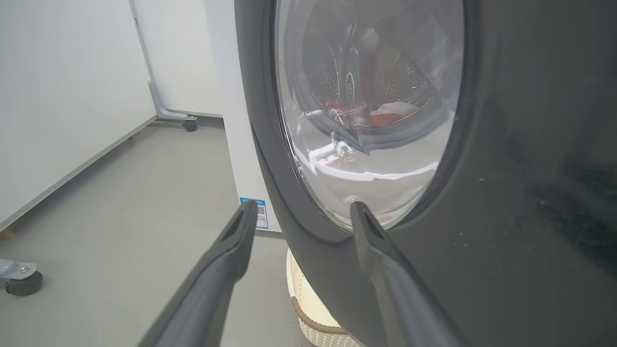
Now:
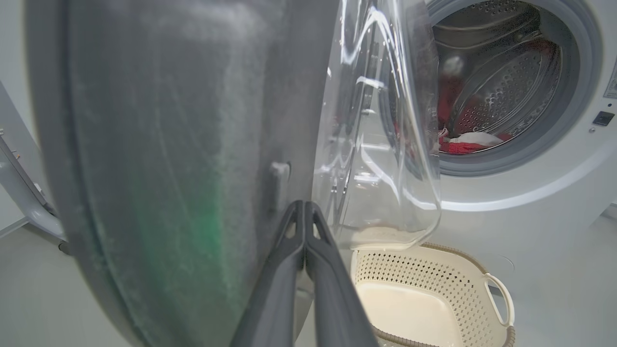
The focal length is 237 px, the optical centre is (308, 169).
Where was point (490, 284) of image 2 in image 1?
hidden
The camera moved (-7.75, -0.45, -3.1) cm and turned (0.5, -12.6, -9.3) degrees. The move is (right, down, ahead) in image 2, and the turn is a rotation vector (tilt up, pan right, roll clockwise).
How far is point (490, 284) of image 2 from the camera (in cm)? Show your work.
Same point in image 1: hidden, so can't triangulate
Estimated depth ≈ 45.7 cm
